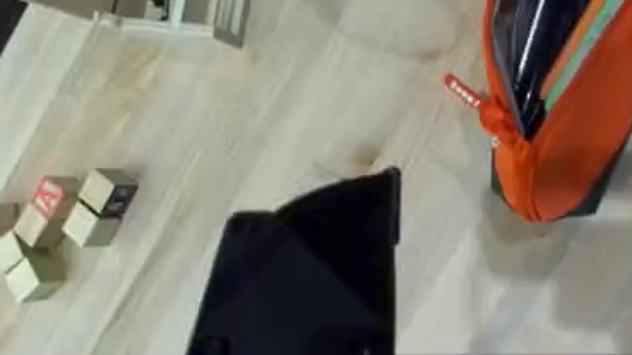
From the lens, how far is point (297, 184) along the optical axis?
1.721 feet

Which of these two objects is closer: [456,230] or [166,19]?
[456,230]

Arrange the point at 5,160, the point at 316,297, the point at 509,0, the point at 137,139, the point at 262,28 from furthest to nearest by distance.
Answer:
1. the point at 5,160
2. the point at 137,139
3. the point at 262,28
4. the point at 509,0
5. the point at 316,297

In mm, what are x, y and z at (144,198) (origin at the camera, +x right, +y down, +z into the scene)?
(-152, 18, 591)

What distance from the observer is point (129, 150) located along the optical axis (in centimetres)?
60.3

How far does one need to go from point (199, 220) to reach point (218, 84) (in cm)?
12.0

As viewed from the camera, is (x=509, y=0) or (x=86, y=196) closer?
(x=509, y=0)

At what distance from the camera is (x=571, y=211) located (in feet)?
1.312

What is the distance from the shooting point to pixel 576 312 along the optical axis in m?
0.424

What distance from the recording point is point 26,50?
66.9cm

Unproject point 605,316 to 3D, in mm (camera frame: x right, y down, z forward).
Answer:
(200, 96, 415)

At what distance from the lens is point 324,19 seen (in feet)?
1.714

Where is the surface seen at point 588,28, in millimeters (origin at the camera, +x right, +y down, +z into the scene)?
(181, -99, 391)

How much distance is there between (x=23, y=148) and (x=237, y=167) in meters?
0.247

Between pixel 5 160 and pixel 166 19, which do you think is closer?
pixel 166 19

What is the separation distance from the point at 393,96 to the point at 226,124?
0.154 m

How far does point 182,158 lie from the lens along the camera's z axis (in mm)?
576

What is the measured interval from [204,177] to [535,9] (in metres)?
0.313

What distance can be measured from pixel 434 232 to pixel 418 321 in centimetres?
6.8

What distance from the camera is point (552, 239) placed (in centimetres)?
43.3

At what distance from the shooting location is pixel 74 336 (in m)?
0.615

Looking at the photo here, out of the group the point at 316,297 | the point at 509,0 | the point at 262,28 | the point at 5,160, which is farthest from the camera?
the point at 5,160

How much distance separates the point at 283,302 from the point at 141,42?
20.52 inches
